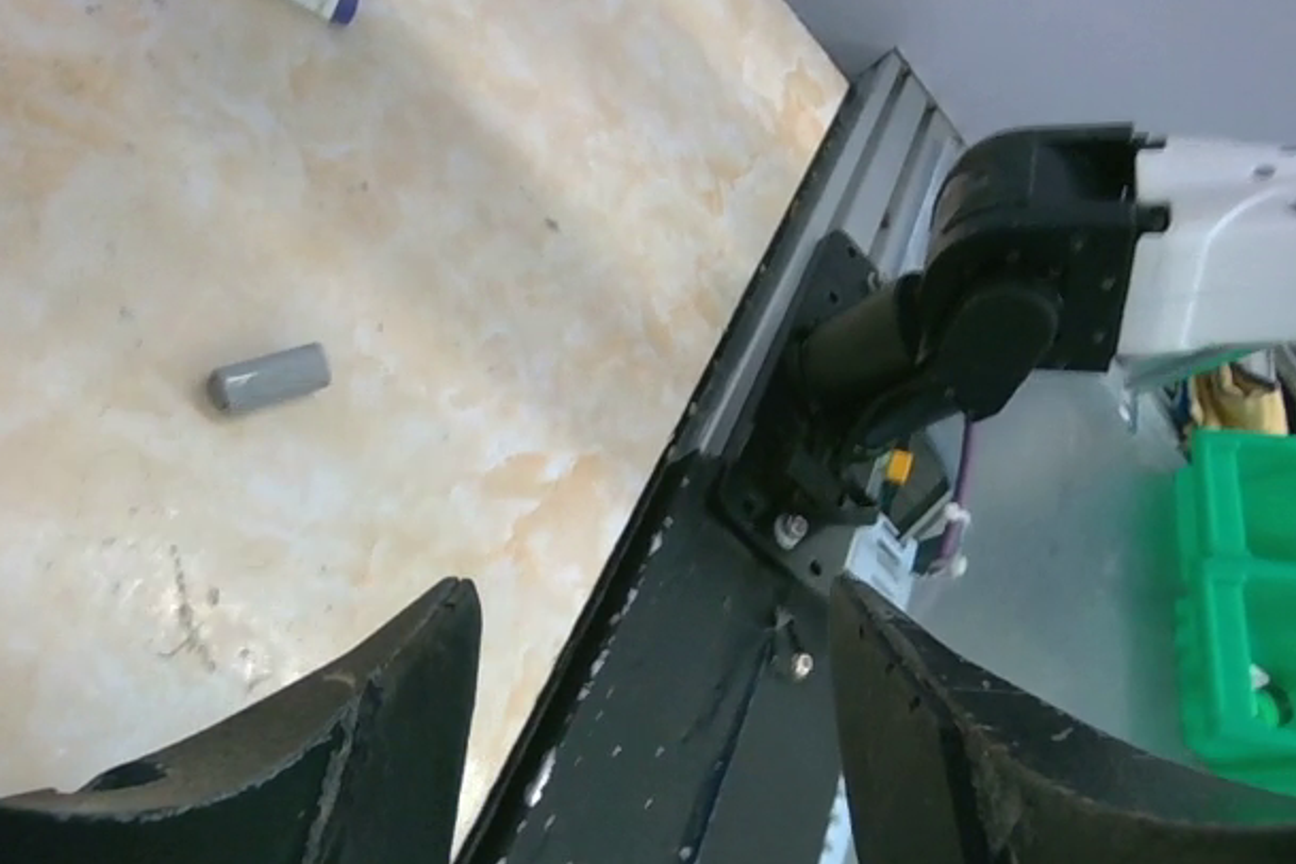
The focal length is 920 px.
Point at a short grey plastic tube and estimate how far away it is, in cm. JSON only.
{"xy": [277, 377], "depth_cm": 25.6}
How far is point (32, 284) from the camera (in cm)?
22.5
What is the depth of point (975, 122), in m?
0.621
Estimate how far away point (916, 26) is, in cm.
59.1
